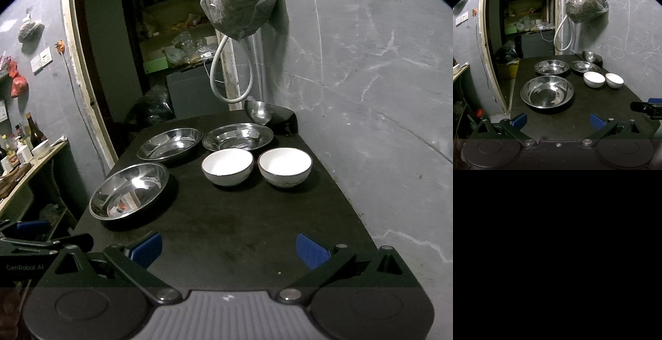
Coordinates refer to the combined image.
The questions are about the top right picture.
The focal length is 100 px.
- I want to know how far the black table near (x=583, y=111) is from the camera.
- It's 10.6 inches away.
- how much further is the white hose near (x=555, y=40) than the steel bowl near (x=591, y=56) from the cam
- It's 8.6 inches deeper.
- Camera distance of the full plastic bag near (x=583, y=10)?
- That's 15.0 inches.
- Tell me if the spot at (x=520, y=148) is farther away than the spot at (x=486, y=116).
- No
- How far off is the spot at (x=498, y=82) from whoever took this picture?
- I'd say 38.7 inches.
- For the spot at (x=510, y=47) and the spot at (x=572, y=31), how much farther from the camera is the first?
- Just about 30.4 inches.
